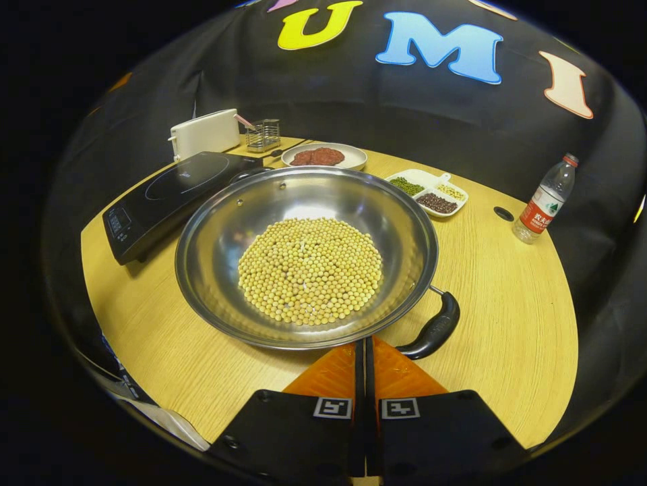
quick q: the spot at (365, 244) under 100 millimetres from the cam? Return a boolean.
False
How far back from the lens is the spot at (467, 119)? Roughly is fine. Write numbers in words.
Four hundred one millimetres
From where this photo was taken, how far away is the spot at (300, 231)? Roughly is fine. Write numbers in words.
Two hundred eighty millimetres
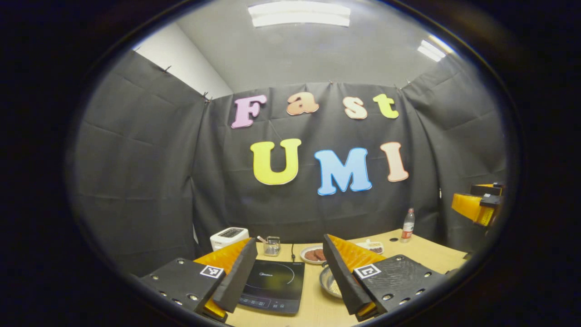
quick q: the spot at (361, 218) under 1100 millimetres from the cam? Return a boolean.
True
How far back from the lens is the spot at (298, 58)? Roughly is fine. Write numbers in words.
One thousand seven hundred sixty-six millimetres
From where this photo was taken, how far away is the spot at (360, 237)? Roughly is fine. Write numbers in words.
Seven hundred ninety-nine millimetres
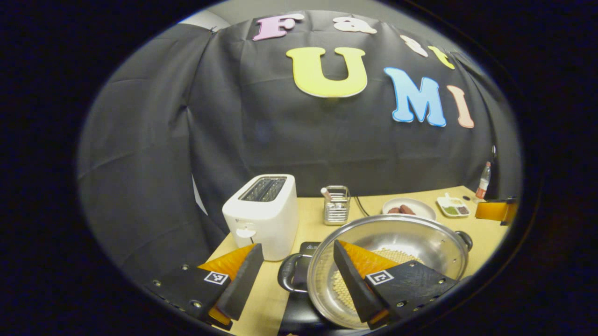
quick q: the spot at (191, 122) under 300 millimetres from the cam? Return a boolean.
False
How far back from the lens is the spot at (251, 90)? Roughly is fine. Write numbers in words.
Five hundred twenty-nine millimetres
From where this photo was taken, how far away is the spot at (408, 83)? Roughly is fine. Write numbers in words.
Four hundred forty-nine millimetres
